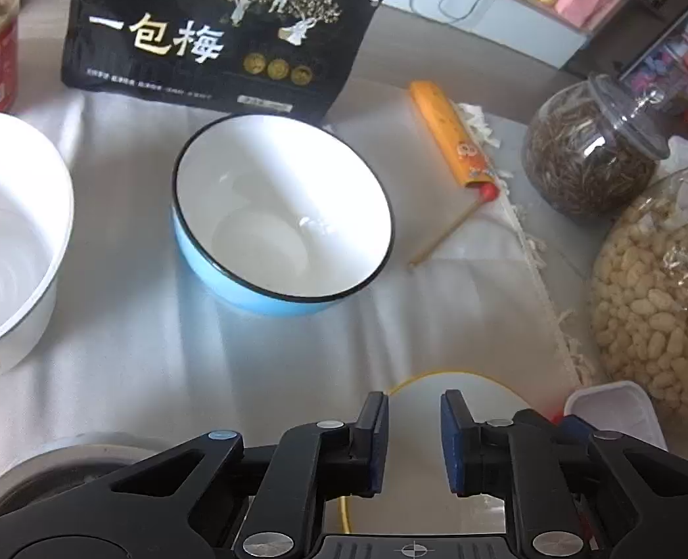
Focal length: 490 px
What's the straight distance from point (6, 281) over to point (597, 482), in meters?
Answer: 0.320 m
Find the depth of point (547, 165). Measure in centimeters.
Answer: 51.1 cm
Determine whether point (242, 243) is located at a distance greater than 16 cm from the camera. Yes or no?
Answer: Yes
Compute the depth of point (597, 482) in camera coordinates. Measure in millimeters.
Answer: 79 mm
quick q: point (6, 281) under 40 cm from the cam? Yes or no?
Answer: Yes
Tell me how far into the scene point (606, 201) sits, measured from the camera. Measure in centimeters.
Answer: 49.3 cm
